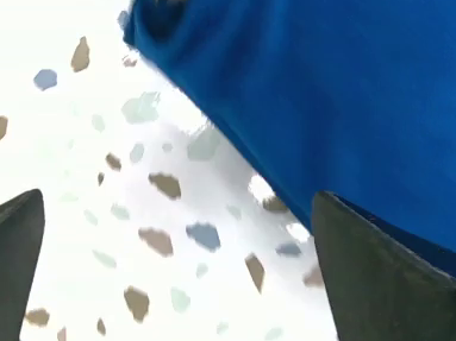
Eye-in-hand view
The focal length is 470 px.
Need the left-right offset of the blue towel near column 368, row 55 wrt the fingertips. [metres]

0.079 metres to the right

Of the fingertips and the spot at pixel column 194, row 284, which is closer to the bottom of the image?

the spot at pixel column 194, row 284

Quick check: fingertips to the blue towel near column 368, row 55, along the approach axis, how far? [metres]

0.072 metres

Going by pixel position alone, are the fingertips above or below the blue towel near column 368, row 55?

below

